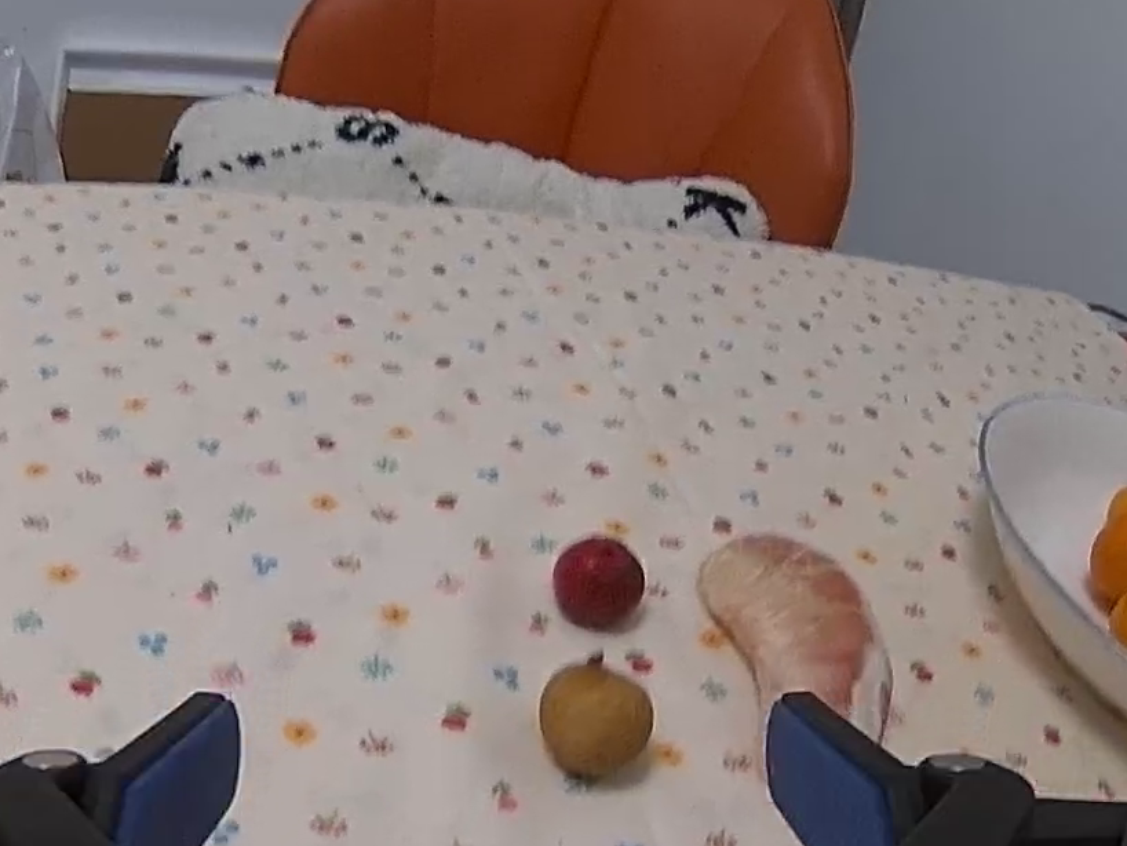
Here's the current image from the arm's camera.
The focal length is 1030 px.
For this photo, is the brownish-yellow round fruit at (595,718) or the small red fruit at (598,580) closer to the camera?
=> the brownish-yellow round fruit
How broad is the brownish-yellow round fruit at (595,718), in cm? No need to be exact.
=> 3 cm
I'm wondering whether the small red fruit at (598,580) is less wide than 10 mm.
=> no
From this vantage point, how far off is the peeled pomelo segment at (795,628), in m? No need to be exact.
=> 0.27 m
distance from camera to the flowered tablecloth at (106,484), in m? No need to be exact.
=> 0.29 m
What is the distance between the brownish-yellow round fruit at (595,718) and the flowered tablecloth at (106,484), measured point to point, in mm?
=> 160 mm
